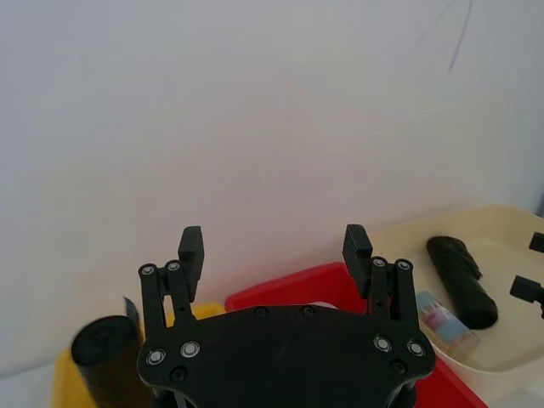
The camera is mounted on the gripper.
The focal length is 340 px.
which is deeper the surface at (167, 189) or the surface at (441, 170)
Answer in a sentence.
The surface at (441, 170) sits farther back.
In the actual world, the surface at (109, 301) is how far from the surface at (441, 170)? Round it. Tell me briefly.
54 centimetres or so.
Distance, the surface at (257, 190) to the surface at (277, 327)? Round it. Tell me briefly.
33 centimetres
From the camera, how far is the surface at (358, 369)? Round it. Answer in a sentence.
The depth is 10 centimetres.
Which object has the greater depth, the surface at (277, 327) or the surface at (257, 190)? Answer in a sentence.
That's the surface at (257, 190).
How far away from the viewer does the surface at (210, 157) sit? Round it. Tell me briefly.
Approximately 39 centimetres.
For this image, determine the depth of the surface at (109, 301). Round it. Tell me briefly.
Somewhere near 43 centimetres.
